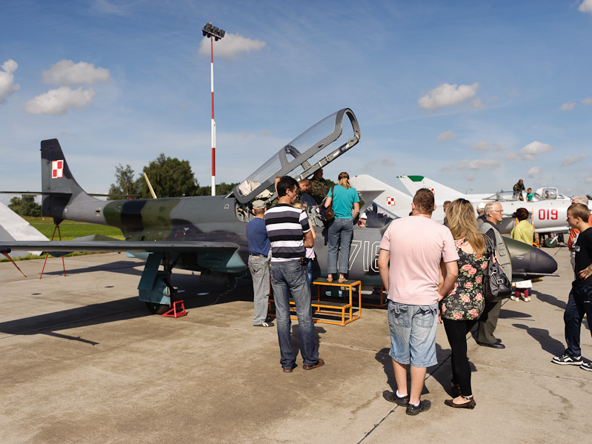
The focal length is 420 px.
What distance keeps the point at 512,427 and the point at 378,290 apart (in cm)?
591

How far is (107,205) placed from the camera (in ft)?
35.8

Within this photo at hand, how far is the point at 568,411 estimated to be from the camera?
11.9 feet

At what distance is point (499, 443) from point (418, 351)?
839 millimetres

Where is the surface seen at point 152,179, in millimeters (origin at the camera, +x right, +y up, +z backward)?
(-22193, 6525, -65840)

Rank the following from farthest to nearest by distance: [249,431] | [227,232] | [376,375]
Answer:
[227,232] > [376,375] > [249,431]

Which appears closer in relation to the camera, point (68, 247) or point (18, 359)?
point (18, 359)

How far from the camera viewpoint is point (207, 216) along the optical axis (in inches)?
345

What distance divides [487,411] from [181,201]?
7530mm

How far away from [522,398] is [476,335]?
2.04m

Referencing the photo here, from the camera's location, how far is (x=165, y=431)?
3379 mm

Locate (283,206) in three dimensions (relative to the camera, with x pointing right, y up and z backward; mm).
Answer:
(-137, 171, -4651)

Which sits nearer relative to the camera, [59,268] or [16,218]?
[59,268]

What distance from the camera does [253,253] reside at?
253 inches

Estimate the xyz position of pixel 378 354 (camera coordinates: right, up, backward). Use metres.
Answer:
(1.03, -1.64, -5.23)

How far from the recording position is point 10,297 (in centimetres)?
911

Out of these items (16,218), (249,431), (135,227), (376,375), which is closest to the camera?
(249,431)

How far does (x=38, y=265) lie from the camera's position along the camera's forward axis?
14.5 m

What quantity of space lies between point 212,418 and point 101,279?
367 inches

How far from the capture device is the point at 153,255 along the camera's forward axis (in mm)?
7727

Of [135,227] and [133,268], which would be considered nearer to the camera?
[135,227]

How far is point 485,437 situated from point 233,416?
2029 millimetres

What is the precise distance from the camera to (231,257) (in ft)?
26.4
